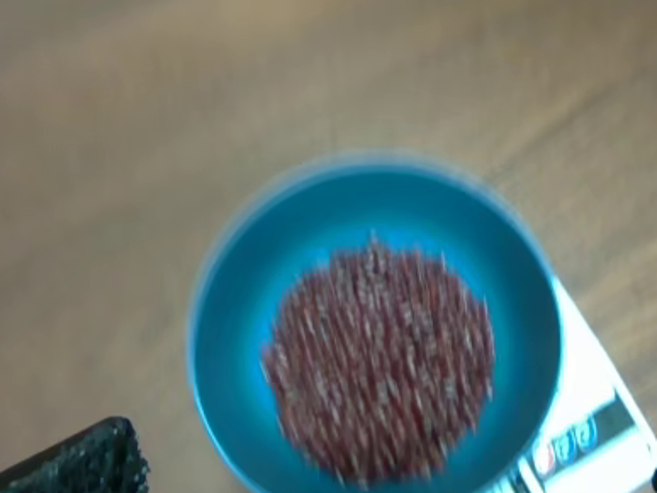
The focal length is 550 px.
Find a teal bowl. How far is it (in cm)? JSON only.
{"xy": [404, 203], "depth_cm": 30.1}
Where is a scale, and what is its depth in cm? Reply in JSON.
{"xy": [589, 463], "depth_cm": 30.9}
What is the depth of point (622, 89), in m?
0.417
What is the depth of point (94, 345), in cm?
34.0
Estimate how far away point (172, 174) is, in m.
0.381
